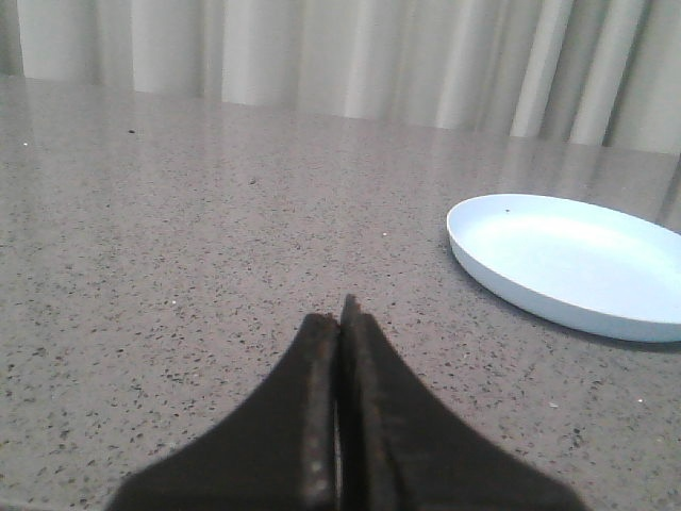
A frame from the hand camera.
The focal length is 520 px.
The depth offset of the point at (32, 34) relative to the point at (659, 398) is 468 millimetres.
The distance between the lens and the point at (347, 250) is 352 millimetres.
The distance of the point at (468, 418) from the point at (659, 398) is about 98 millimetres.
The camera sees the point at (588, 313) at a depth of 274 millimetres.
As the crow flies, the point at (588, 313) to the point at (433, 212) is 182 millimetres.
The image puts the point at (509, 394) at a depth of 237 millimetres.
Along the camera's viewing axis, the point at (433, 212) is 438 millimetres out.
